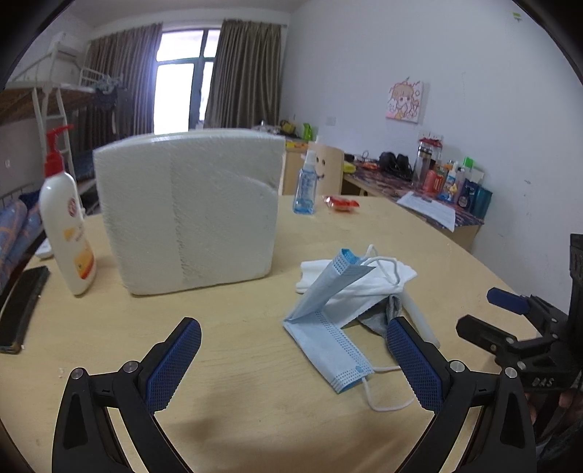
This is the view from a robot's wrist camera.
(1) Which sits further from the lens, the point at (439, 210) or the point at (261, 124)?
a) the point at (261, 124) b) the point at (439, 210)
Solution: a) the point at (261, 124)
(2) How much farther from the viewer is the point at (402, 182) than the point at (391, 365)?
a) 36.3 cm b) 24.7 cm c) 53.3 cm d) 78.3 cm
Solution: d) 78.3 cm
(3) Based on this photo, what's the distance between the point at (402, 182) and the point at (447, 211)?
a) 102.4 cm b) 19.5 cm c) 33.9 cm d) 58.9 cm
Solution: c) 33.9 cm
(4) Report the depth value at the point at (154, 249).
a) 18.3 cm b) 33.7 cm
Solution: a) 18.3 cm
